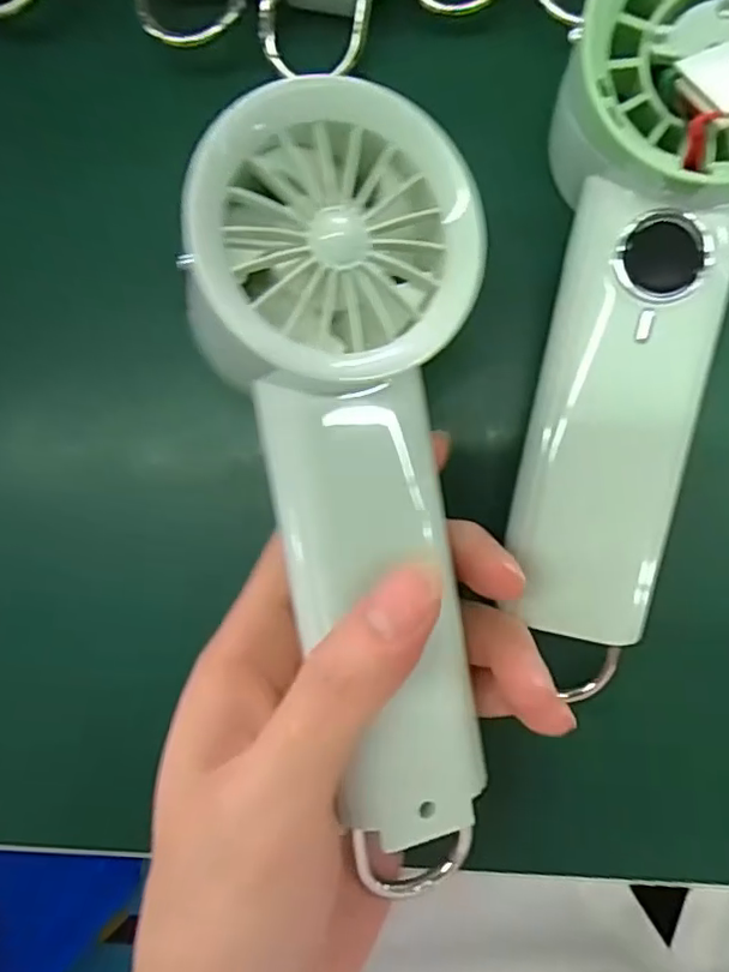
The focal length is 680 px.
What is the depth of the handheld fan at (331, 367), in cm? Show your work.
Edge pixels: (367, 82), (367, 884)
Real size ≈ 19.9 cm
Apparent size = 884 − 82 = 802 px
Depth = focal length × real size ÷ apparent size = 680 × 19.9 ÷ 802 = 16.9 cm
